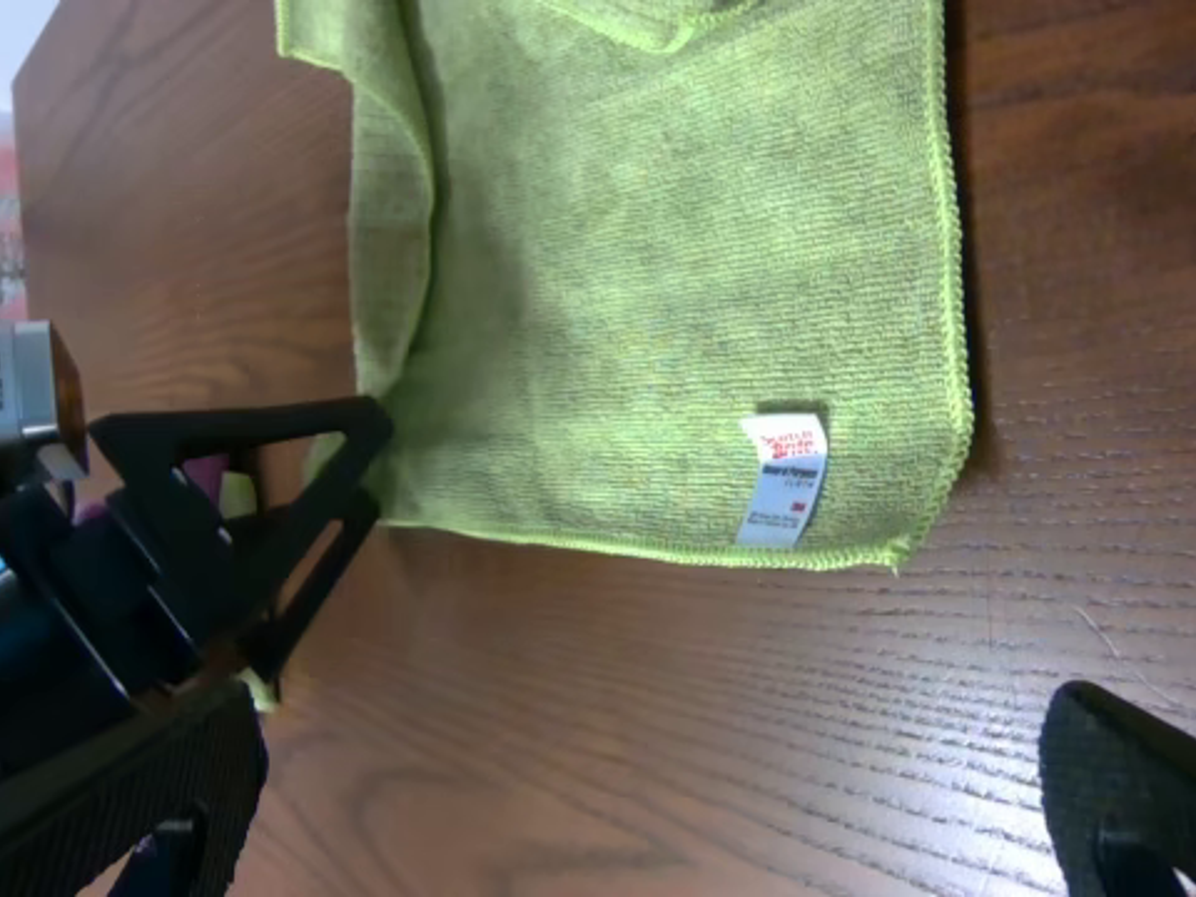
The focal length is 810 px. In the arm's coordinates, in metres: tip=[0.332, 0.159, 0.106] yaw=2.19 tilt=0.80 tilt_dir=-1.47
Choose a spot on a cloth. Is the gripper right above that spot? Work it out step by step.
Cloth: pixel (656, 203)
Where the gripper would land: (989, 576)
Gap right in the picture ≈ -0.098 m
Gap up in the picture ≈ 0.097 m
Picture right, in the arm's axes = (cos(yaw), sin(yaw)) = (cos(2.19), sin(2.19)) = (-0.580, 0.814)
Picture up, in the arm's axes = (-sin(yaw), cos(yaw)) = (-0.814, -0.580)
Move = gap right * picture right + gap up * picture up = -0.098 * (-0.580, 0.814) + 0.097 * (-0.814, -0.580) = (-0.022, -0.136) m
New position = tip + move = (0.332, 0.159) + (-0.022, -0.136) = (0.310, 0.023) m
Length of the move = sqrt((-0.022)^2 + (-0.136)^2) = 0.138 m
Lined up (within 0.02 m)? 0.138 >= 0.02, so no
